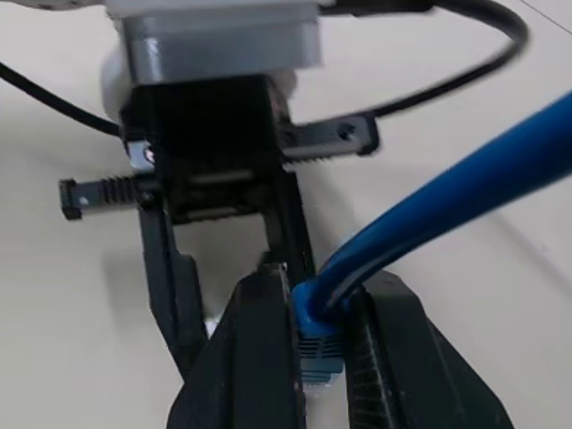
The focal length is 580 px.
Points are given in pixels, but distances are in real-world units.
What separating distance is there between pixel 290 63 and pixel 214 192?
0.06 metres

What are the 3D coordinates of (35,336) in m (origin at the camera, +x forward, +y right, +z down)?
(0.202, -0.090, 0.044)

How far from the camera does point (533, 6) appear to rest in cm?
38.9

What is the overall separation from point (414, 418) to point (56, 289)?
0.19 meters

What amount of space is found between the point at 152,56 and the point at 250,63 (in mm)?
20

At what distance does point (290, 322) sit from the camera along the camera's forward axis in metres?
0.07

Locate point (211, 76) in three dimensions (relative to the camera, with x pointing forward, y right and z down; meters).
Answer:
(0.117, -0.015, -0.028)

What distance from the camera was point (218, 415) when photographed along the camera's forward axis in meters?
0.06

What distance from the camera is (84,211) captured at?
0.578 feet

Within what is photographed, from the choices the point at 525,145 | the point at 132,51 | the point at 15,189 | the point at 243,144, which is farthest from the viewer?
the point at 15,189

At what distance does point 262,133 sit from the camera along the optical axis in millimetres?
159

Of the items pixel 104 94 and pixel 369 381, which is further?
pixel 104 94

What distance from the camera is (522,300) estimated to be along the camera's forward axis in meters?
0.22

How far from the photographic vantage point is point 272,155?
16.0 cm

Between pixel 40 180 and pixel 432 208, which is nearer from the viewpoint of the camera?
pixel 432 208

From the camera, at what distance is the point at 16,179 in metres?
0.26

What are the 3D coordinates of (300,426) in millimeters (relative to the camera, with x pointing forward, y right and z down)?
(61, 2, 23)

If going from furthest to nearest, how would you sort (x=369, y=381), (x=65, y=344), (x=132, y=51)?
(x=65, y=344)
(x=132, y=51)
(x=369, y=381)

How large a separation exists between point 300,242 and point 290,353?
10.4 centimetres

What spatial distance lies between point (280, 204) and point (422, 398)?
0.11 m

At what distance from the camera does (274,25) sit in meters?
0.12

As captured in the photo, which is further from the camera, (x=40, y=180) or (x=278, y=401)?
(x=40, y=180)

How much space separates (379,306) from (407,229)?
0.02 metres
